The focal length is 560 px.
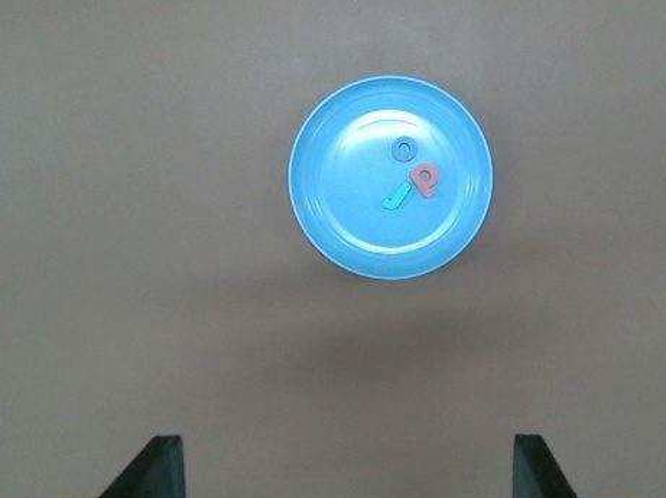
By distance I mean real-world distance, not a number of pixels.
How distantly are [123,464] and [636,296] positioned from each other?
1.920 feet

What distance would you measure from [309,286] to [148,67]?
0.271m

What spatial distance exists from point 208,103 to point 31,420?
0.400 m

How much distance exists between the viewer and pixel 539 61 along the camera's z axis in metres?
0.528

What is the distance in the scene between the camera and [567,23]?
0.519 meters

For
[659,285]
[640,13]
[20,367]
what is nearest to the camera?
[640,13]

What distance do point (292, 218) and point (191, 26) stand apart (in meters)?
0.211

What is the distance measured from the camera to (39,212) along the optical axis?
60.2 cm

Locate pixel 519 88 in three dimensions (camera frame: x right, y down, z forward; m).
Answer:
(0.184, -0.159, 0.535)

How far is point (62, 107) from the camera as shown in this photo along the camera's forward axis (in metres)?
0.580

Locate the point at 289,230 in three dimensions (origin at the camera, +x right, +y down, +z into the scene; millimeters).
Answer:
(-43, -19, 581)

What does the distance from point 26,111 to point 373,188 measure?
35.5 cm

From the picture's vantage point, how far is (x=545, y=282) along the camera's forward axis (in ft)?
1.857

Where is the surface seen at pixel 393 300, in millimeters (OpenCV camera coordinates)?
(64, 54, 585)

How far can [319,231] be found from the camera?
0.559 metres

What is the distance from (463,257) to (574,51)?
0.232 metres

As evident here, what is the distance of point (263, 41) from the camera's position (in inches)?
21.64

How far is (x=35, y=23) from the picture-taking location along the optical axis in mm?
567

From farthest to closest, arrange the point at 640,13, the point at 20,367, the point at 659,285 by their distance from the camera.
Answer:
the point at 20,367
the point at 659,285
the point at 640,13

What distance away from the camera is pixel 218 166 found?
57.6 cm

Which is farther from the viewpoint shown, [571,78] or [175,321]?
[175,321]

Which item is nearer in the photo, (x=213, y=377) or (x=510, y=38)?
(x=510, y=38)

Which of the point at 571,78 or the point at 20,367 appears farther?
the point at 20,367
